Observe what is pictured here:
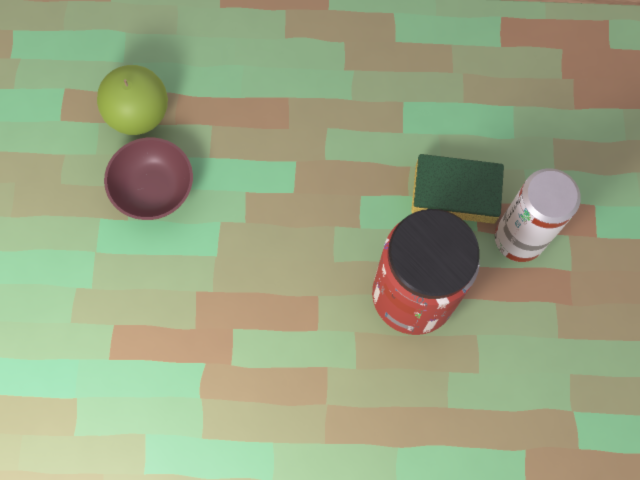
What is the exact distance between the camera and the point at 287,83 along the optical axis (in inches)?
40.04

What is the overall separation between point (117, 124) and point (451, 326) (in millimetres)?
396

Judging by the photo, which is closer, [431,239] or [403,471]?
[431,239]

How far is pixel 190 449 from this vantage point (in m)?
0.898

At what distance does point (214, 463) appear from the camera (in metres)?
0.894

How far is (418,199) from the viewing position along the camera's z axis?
95.0 cm

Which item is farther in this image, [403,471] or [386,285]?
[403,471]

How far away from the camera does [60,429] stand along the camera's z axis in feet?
2.955

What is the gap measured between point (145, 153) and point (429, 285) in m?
0.355

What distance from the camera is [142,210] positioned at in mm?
962

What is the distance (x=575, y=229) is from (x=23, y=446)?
59.5cm

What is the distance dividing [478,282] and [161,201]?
33.8cm

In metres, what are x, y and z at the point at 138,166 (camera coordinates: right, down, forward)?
(-0.190, -0.077, 0.978)

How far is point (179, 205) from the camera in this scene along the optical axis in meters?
0.942

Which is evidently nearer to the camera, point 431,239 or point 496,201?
point 431,239

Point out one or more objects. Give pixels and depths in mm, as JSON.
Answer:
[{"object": "can", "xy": [537, 214], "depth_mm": 837}, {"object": "sponge", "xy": [459, 187], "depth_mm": 955}]

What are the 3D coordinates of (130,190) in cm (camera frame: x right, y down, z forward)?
(-19.8, -5.2, 97.2)

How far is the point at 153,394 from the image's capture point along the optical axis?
913 millimetres
